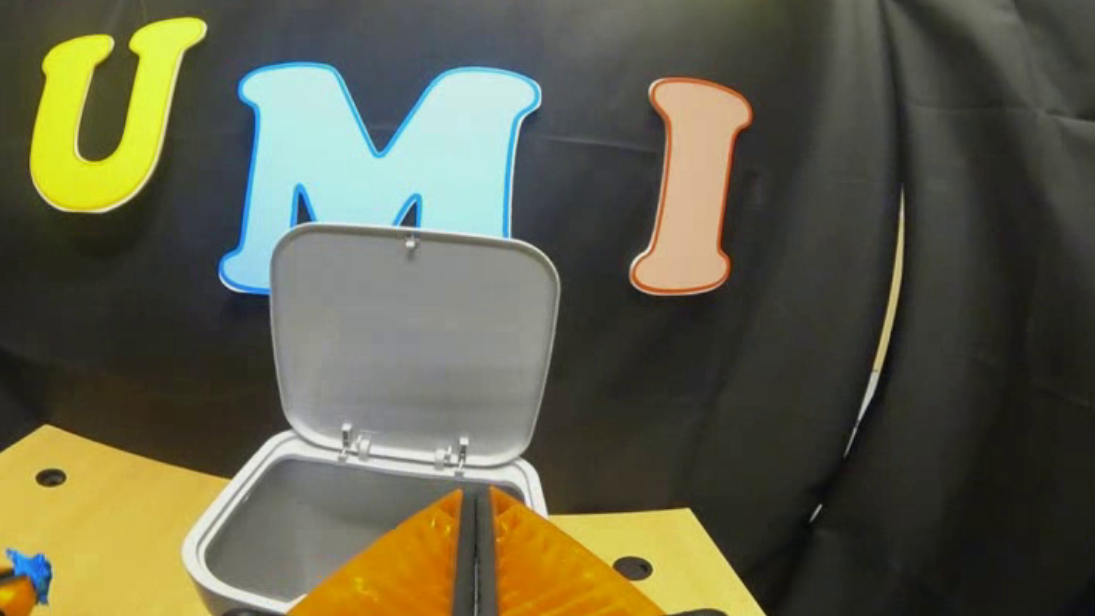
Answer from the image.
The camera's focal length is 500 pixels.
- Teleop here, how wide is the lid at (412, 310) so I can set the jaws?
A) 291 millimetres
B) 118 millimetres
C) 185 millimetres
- C
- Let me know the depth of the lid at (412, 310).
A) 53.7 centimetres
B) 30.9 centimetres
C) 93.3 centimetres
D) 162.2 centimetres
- B
